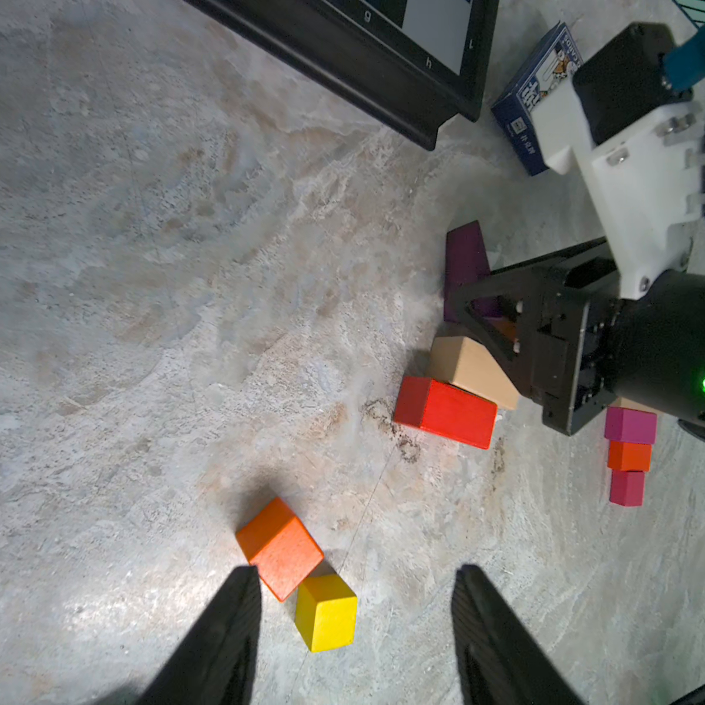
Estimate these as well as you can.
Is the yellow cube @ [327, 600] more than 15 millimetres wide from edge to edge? Yes.
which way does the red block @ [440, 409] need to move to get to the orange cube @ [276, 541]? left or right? Left.
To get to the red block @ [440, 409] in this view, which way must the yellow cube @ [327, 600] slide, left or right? Right.
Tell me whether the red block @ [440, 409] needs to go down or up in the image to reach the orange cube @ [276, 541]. Down.
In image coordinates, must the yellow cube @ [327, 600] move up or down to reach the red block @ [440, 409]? Up.
